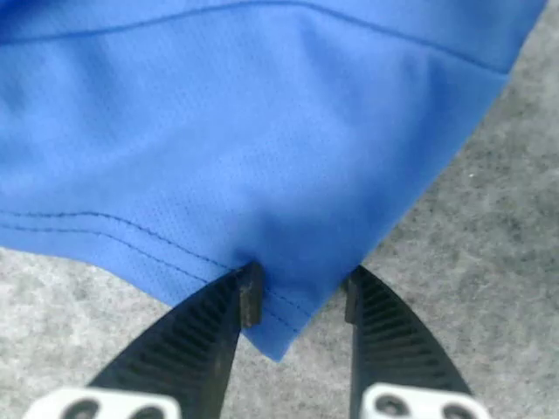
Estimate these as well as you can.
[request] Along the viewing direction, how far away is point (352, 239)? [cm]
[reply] Its depth is about 11.5 cm.
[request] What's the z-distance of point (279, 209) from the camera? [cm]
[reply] Roughly 11.1 cm.
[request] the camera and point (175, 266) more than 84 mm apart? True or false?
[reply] True
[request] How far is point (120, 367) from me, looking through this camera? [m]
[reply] Roughly 0.082 m.
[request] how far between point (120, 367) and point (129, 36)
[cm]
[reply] They're about 7.9 cm apart.
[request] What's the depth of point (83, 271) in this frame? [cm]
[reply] Somewhere near 11.6 cm.
